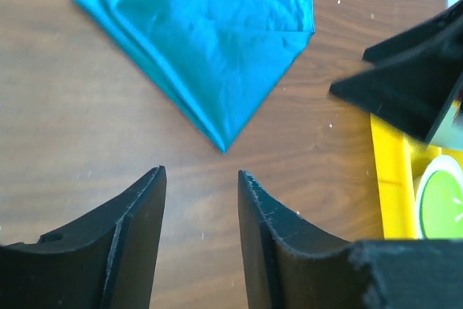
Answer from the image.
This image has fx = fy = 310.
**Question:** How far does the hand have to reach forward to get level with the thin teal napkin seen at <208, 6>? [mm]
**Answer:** About 270 millimeters.

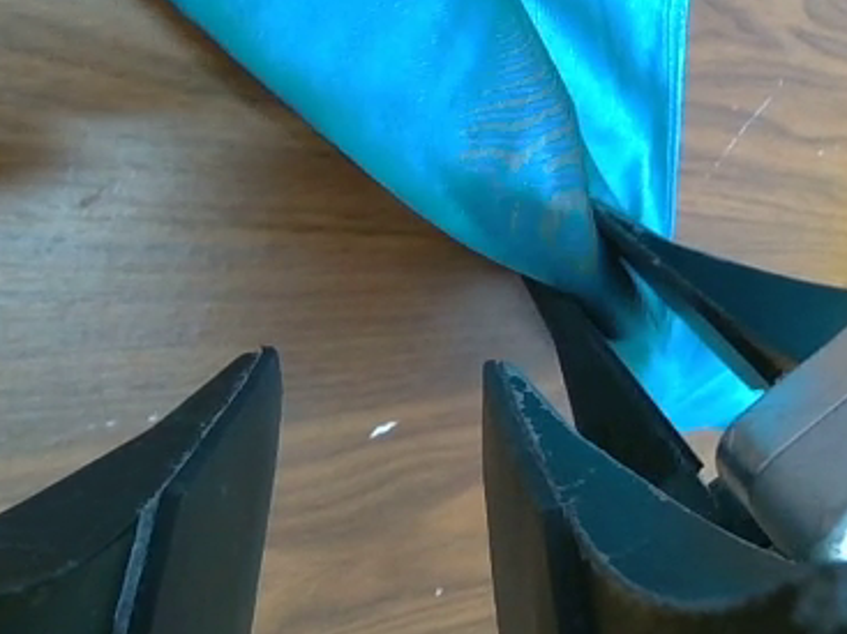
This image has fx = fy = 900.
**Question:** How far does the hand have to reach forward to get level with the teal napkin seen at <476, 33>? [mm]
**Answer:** About 81 millimeters.

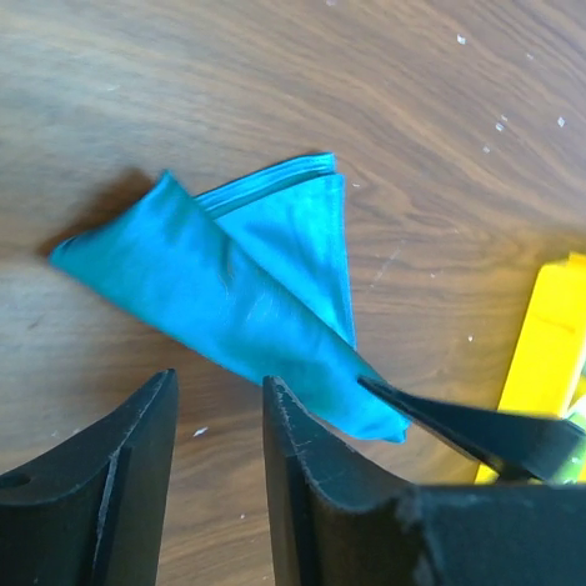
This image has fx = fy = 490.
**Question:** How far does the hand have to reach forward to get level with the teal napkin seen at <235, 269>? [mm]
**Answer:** About 82 millimeters.

